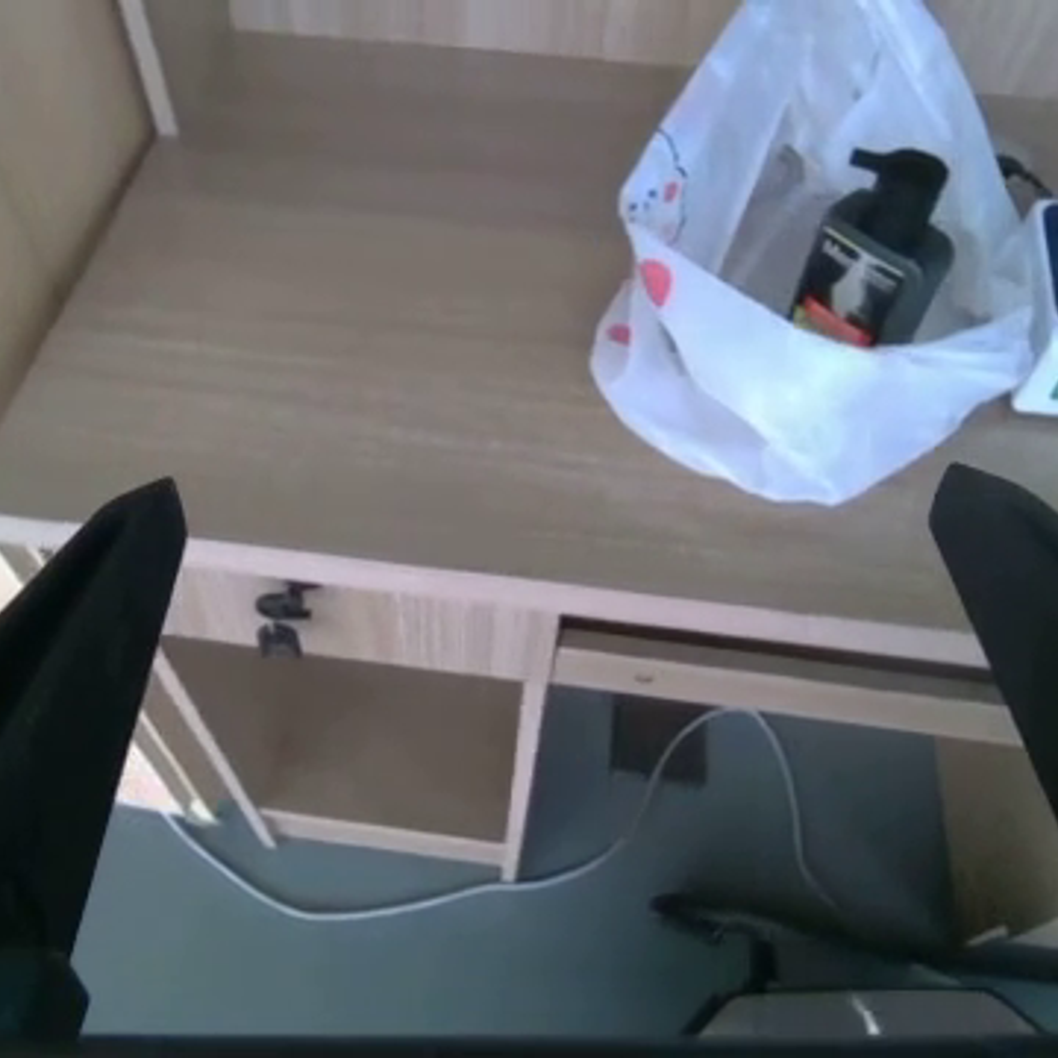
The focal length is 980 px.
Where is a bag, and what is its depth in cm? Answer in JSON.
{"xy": [794, 412], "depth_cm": 46.1}
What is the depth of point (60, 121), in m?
0.585
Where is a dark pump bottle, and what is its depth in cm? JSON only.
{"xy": [880, 263], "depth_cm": 48.5}
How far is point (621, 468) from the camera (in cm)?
52.5
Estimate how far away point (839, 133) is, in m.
0.634
